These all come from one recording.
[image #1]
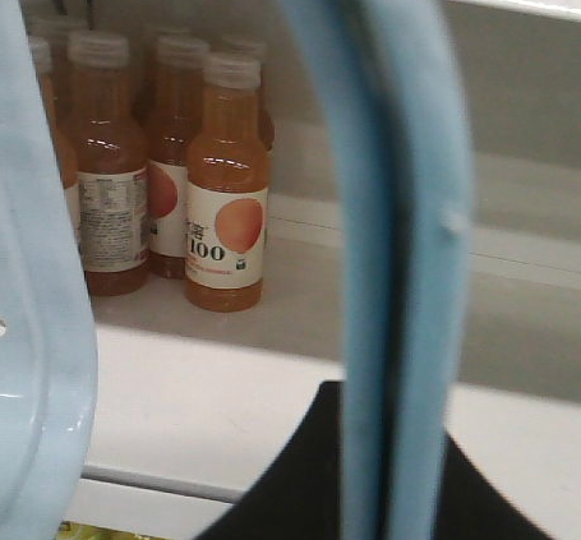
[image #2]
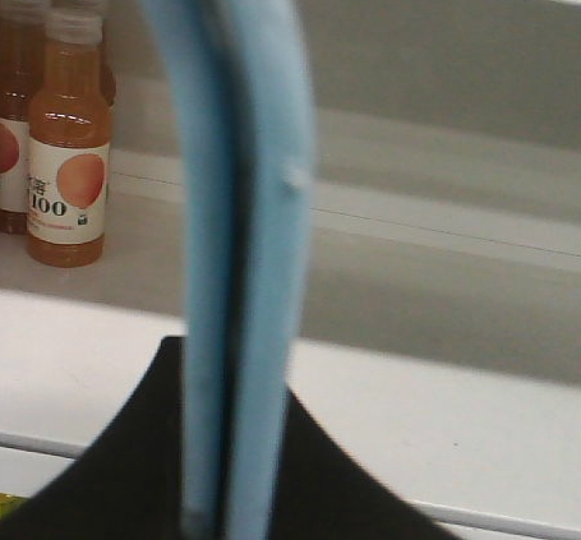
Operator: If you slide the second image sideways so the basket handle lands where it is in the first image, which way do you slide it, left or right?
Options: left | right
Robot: right
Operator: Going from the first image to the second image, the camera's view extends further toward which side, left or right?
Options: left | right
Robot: right
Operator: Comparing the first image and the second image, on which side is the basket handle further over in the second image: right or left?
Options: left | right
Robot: left
